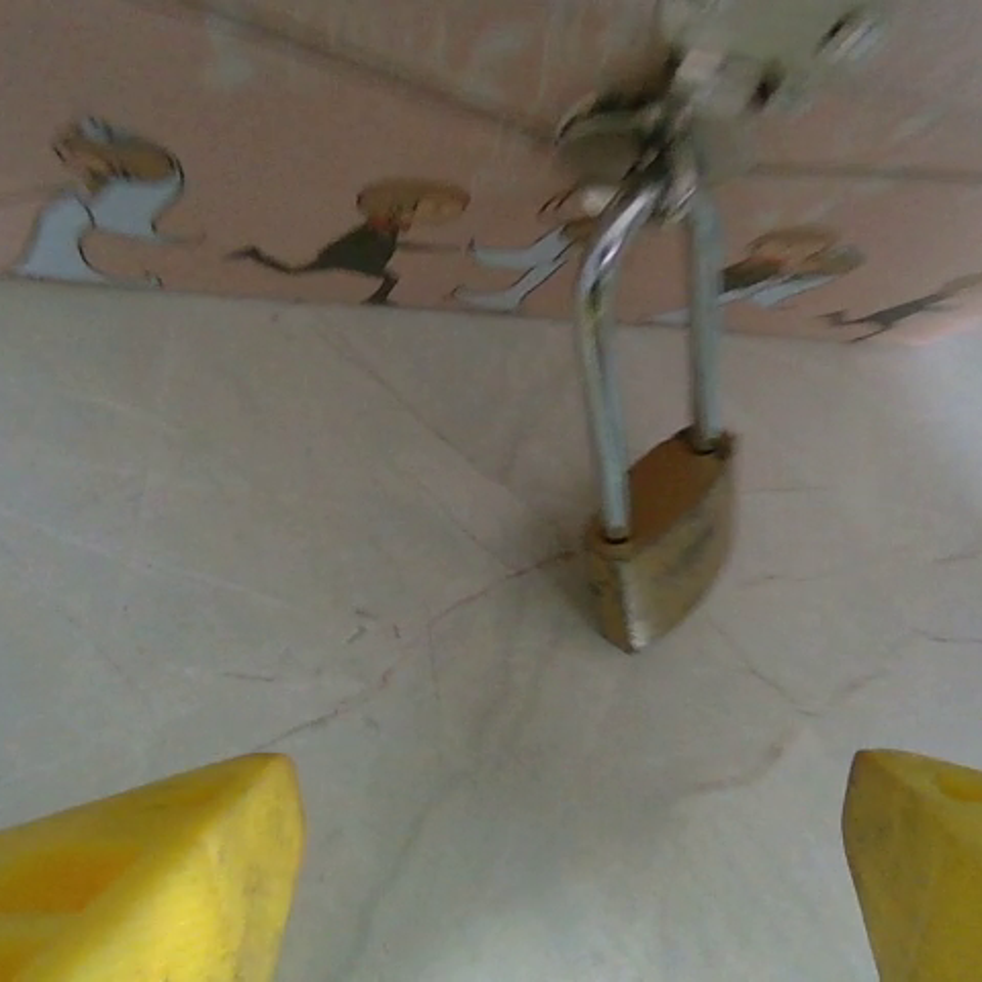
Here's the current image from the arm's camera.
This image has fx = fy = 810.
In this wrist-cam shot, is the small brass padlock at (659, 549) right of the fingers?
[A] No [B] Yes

[B] Yes

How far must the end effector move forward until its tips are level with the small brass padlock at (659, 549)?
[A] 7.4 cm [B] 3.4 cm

[B] 3.4 cm

